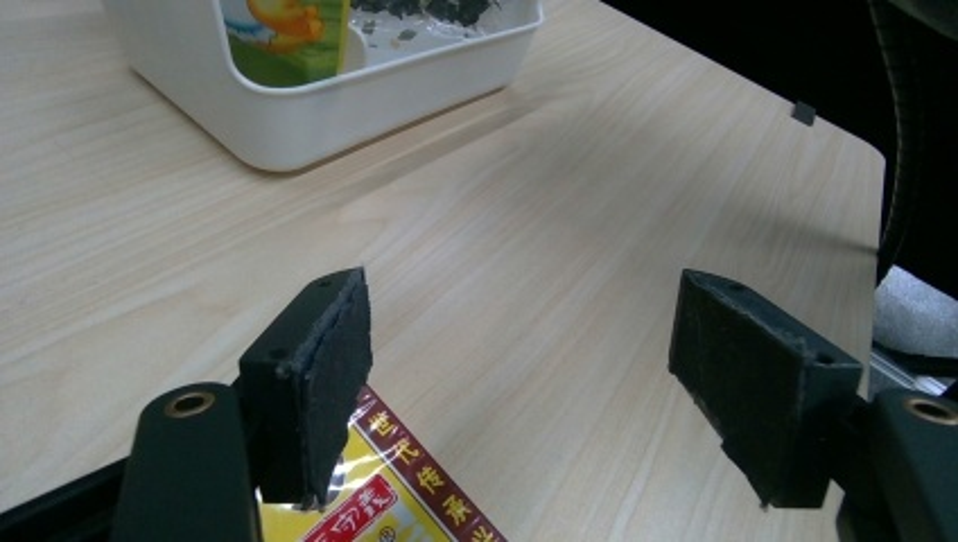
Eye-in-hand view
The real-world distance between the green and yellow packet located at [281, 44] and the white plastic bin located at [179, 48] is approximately 45 mm.
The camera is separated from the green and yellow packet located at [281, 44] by 197 mm.
